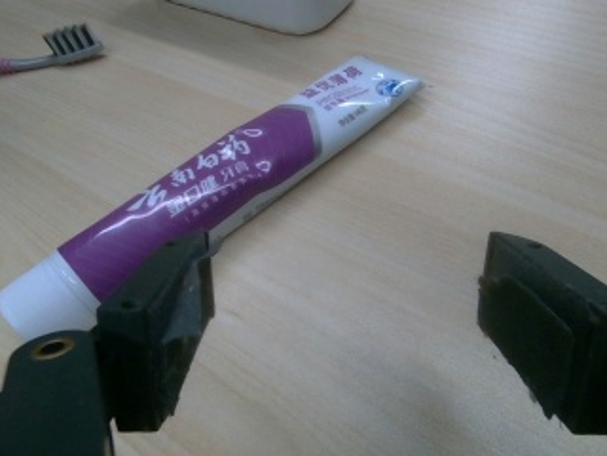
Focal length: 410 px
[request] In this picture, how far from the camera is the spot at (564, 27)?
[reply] 23.6 cm
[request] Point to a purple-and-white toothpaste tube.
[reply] (220, 179)
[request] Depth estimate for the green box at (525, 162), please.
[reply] I can't spot any green box.
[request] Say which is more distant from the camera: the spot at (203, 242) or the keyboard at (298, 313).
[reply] No keyboard in view, so I can't say.
